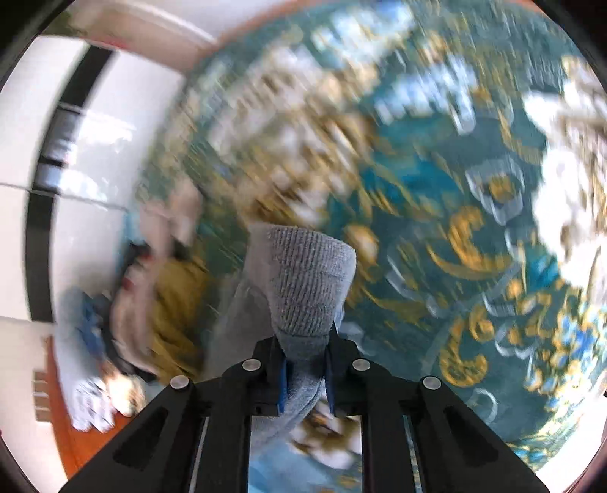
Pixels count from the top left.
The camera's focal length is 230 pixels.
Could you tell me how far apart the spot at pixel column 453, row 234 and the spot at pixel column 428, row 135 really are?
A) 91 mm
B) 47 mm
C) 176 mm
A) 91 mm

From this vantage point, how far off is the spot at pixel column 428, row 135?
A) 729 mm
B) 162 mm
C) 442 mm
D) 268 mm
B) 162 mm

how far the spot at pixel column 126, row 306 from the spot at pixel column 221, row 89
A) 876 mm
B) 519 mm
B) 519 mm

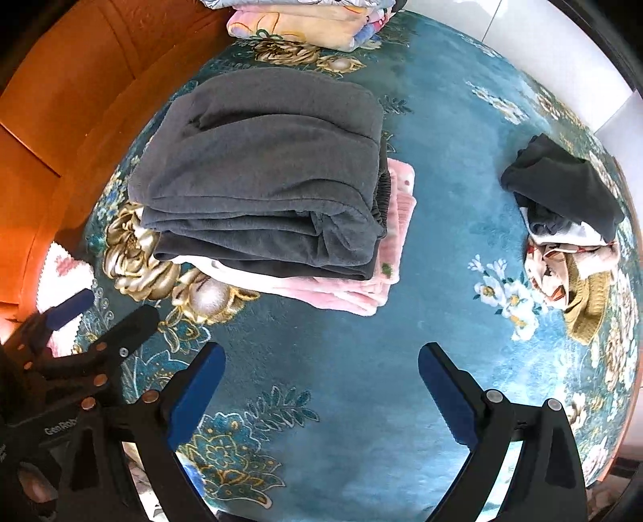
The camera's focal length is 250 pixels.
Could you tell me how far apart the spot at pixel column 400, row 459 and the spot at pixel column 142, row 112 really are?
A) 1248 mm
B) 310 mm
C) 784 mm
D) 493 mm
C) 784 mm

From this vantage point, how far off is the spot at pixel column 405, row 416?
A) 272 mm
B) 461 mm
A) 272 mm

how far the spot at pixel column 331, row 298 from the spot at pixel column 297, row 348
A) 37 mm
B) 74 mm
B) 74 mm

